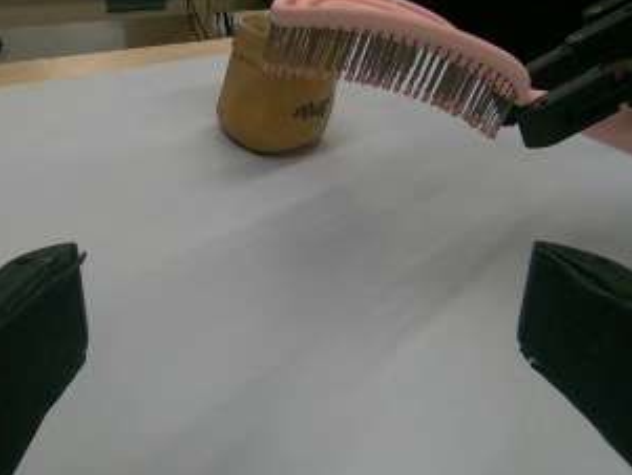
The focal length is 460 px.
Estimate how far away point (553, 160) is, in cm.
38.4
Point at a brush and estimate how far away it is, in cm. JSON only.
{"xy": [353, 34], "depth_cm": 17.7}
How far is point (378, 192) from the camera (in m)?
0.305
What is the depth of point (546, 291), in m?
0.082
